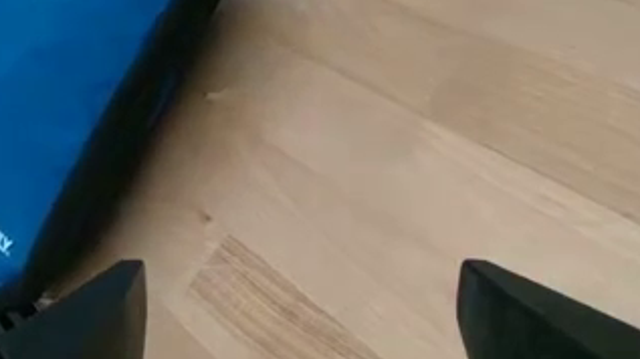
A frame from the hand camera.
Question: I want the one farther from the camera, pixel (558,311) or pixel (483,120).
Answer: Pixel (483,120) is farther.

Question: Depth to pixel (313,81), please. (Unit: cm)
Answer: About 32.8cm from the camera.

Question: What's the distance from my viewpoint to pixel (398,126)? (Unit: cm)
Answer: Around 29.8cm.

